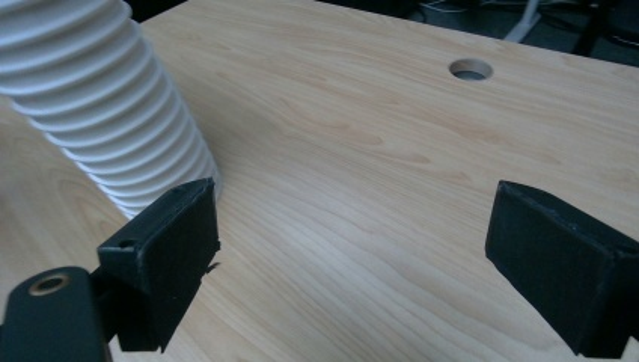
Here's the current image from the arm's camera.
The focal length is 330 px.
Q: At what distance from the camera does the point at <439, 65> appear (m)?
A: 0.406 meters
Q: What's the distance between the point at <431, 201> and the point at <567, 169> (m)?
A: 0.124 meters
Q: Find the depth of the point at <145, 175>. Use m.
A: 0.233 meters
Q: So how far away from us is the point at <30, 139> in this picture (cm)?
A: 39.3 centimeters
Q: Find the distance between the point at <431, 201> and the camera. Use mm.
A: 274 millimeters
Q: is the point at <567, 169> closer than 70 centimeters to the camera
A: yes
